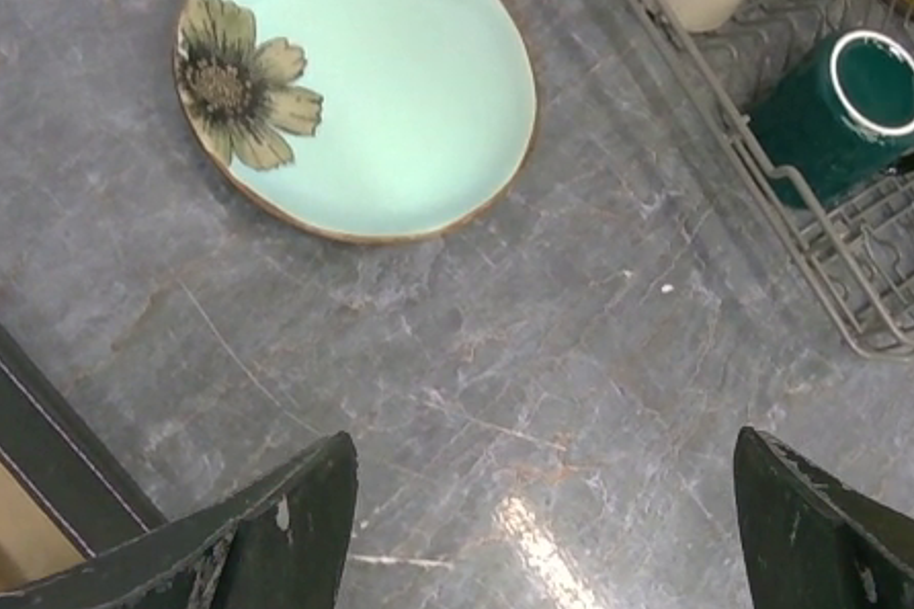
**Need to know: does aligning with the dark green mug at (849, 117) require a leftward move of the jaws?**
No

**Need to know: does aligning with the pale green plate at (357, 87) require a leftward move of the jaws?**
Yes

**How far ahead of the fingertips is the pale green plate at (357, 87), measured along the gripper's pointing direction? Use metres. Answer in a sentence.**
Depth-wise, along the approach, the pale green plate at (357, 87) lies in front of the fingers by 0.325 metres.

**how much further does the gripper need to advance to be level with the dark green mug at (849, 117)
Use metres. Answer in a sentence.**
Along where the gripper points, the separation between its tips and the dark green mug at (849, 117) is 0.315 metres.

